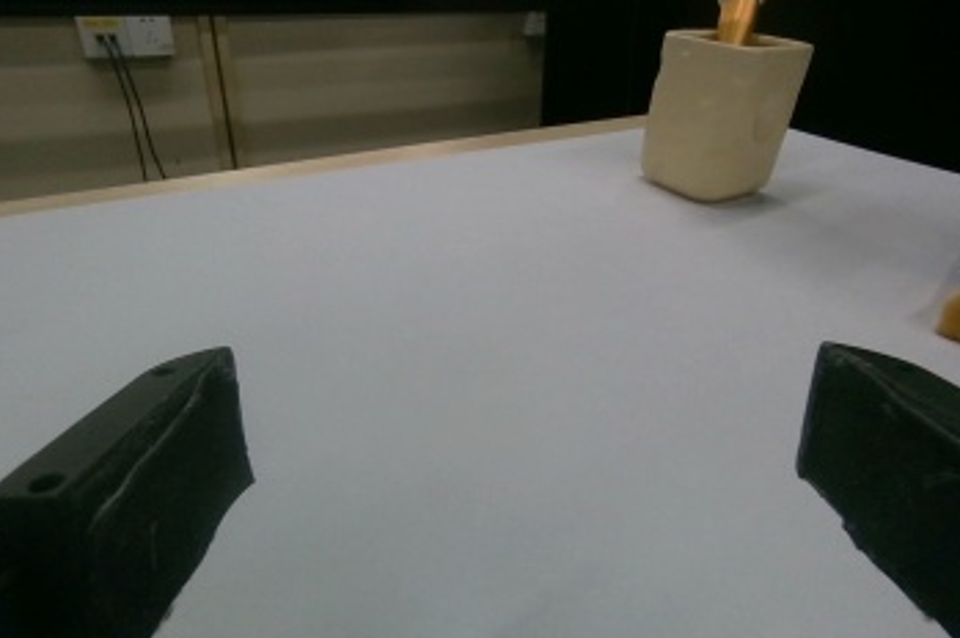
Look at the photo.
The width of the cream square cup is 95 millimetres.
